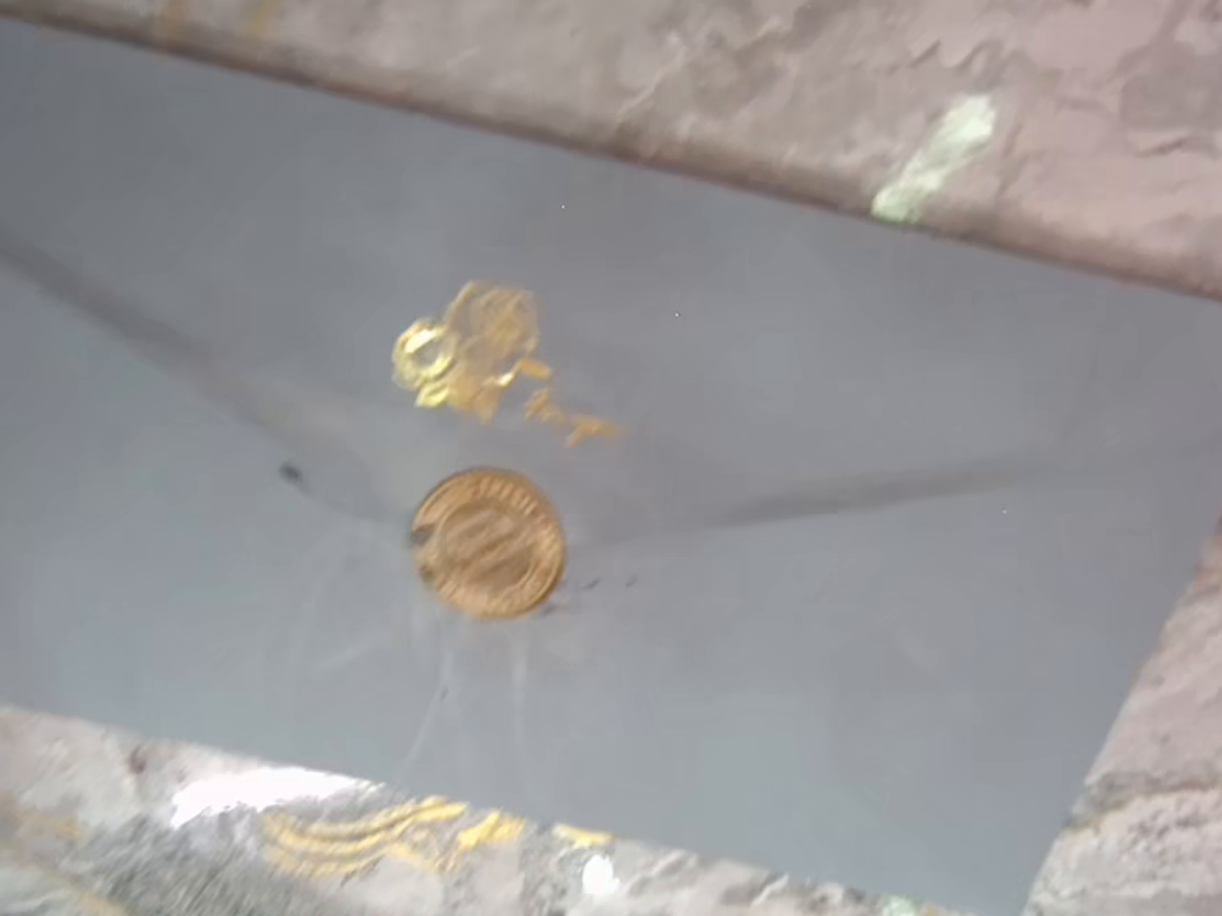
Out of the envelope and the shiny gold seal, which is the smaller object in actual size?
The shiny gold seal
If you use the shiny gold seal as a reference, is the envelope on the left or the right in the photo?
Left
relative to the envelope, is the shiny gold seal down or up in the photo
Down
